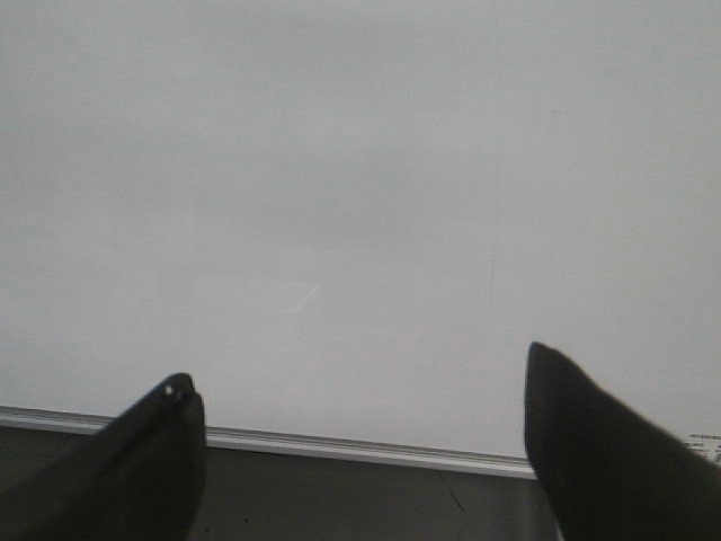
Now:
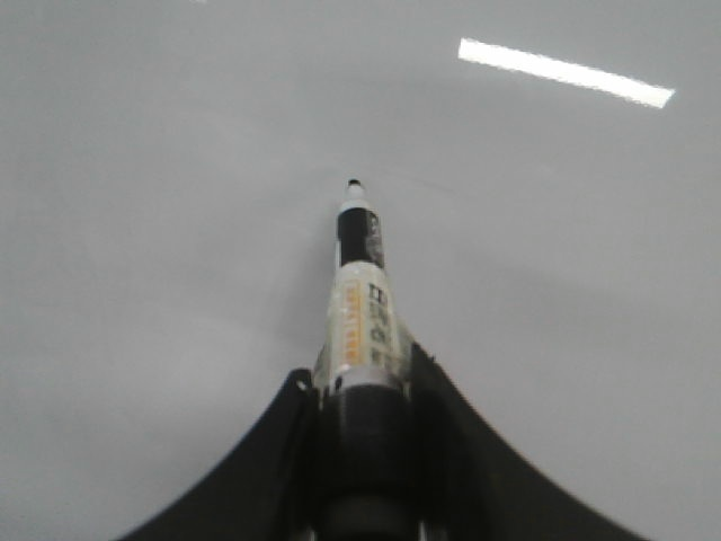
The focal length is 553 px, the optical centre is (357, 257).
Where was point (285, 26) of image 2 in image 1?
out of view
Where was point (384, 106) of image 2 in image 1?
out of view
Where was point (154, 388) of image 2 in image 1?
[64, 197]
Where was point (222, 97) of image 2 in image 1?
out of view
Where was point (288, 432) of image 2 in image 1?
on the gripper
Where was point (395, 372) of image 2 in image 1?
moved
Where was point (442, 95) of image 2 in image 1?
out of view
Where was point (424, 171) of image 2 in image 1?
out of view
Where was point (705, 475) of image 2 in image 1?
[464, 156]
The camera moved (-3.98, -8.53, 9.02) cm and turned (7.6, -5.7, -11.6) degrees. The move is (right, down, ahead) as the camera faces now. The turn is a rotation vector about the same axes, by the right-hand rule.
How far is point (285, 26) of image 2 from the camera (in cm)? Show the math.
Same point in image 1: out of view, so can't triangulate
Depth ≈ 21.3 cm
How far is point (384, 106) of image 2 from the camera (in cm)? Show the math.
Same point in image 1: out of view, so can't triangulate
Depth ≈ 21.3 cm
